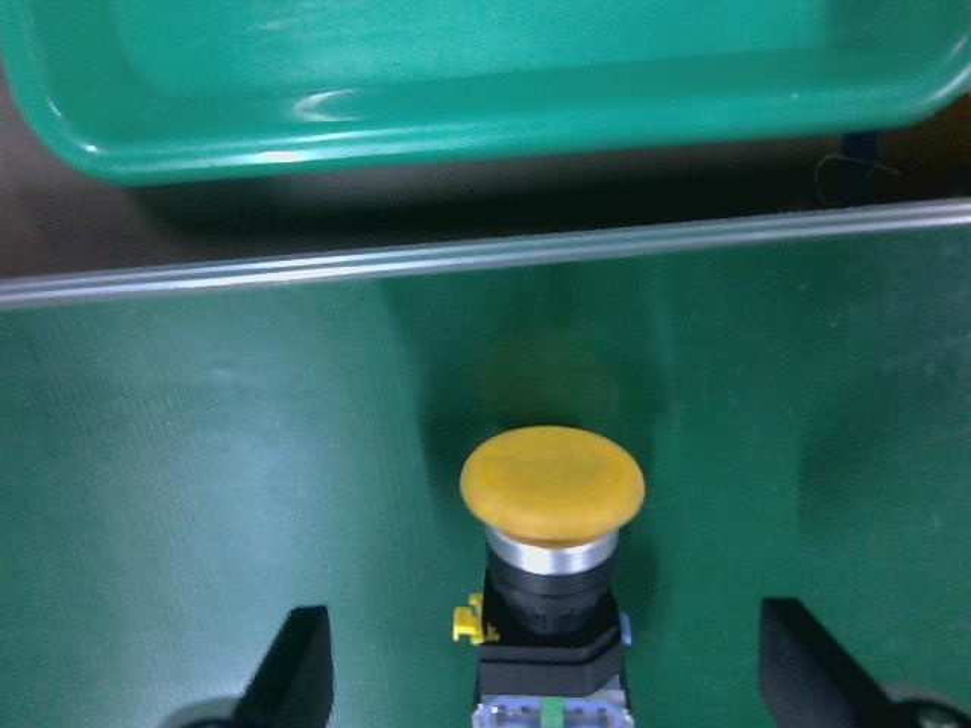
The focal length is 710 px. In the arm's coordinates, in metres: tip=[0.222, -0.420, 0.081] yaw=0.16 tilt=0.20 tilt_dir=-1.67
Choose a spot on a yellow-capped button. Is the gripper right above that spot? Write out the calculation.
Yellow-capped button: at (551, 486)
Spot straight below the gripper: (540, 618)
Error right in the image ≈ 0.002 m
Error up in the image ≈ 0.032 m
Image right, in the arm's axes = (cos(yaw), sin(yaw)) = (cos(0.16), sin(0.16)) = (0.987, 0.159)
Image up, in the arm's axes = (-sin(yaw), cos(yaw)) = (-0.159, 0.987)
Move = error right × image right + error up × image up = 0.002 × (0.987, 0.159) + 0.032 × (-0.159, 0.987) = (-0.003, 0.032) m
New position = tip + move = (0.222, -0.420) + (-0.003, 0.032) = (0.219, -0.388) m
Distance to move = √((-0.003)² + 0.032²) = 0.032 m
Lined up (within 0.02 m)? 0.032 ≥ 0.02, so no
